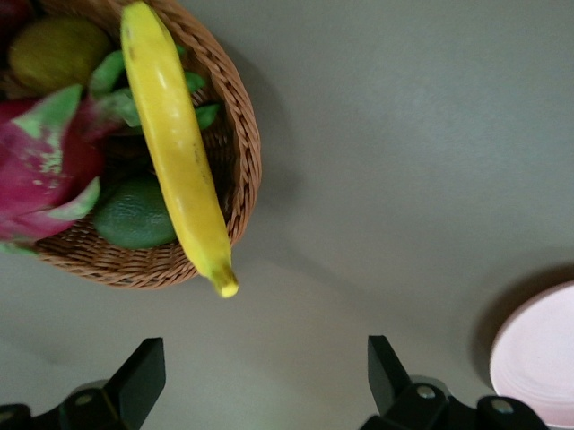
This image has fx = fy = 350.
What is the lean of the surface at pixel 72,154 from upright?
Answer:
around 19 degrees
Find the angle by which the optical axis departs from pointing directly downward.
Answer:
around 22 degrees
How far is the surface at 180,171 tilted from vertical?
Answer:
around 64 degrees
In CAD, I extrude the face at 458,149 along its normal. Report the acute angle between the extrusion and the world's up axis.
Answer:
around 0 degrees
